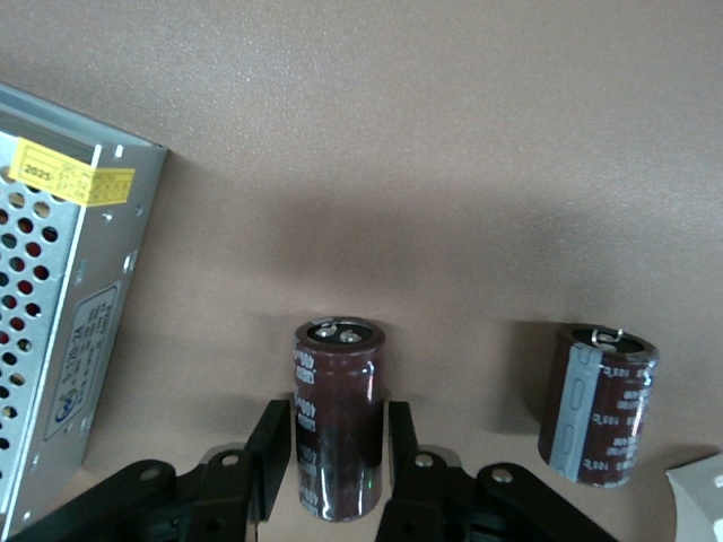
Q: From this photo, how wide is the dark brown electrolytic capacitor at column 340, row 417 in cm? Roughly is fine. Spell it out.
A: Three centimetres.
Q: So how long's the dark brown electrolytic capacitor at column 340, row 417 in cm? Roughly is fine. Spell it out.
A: Seven centimetres.
